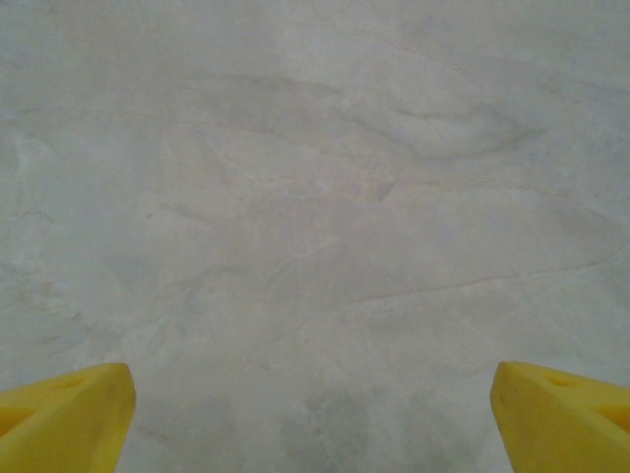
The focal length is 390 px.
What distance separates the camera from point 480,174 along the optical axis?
0.17 meters

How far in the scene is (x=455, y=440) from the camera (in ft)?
0.42

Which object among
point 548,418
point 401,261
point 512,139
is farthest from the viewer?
point 512,139

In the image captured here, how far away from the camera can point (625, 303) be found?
0.14m

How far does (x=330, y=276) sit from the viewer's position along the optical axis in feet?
0.51

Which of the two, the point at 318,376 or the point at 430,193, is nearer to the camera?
the point at 318,376

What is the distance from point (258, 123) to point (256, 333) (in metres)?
0.10

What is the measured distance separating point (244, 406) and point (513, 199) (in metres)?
0.14

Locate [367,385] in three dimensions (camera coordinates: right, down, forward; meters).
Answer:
(0.020, 0.052, 0.136)

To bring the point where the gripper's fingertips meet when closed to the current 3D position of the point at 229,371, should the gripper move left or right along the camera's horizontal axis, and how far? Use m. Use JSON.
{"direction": "left", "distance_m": 0.030}

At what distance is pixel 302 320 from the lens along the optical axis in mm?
147

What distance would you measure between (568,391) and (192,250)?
13.4cm

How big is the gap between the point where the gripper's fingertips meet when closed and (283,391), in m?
0.05

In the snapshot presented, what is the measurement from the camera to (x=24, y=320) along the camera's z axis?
15.0 cm

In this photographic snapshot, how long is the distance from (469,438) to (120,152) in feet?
0.62

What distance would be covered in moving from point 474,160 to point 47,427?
0.18 metres

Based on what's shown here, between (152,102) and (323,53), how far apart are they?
9.5 cm

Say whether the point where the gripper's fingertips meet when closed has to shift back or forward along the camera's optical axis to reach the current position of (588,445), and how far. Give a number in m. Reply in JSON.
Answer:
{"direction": "back", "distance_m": 0.030}

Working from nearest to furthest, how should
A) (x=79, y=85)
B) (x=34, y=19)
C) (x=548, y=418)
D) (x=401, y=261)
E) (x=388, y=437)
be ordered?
(x=548, y=418) < (x=388, y=437) < (x=401, y=261) < (x=79, y=85) < (x=34, y=19)

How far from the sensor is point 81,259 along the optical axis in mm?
161

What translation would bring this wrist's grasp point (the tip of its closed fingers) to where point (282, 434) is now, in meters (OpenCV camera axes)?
(-0.010, 0.031, 0.037)

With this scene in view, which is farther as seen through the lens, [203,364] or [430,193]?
[430,193]

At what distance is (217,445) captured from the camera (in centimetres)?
12.9

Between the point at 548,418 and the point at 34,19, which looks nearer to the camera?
the point at 548,418

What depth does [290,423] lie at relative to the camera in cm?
13.1

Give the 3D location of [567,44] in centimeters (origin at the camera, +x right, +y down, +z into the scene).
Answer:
(14.1, -10.5, 20.8)

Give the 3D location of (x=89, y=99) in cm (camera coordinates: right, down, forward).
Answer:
(-11.7, -7.4, 20.3)
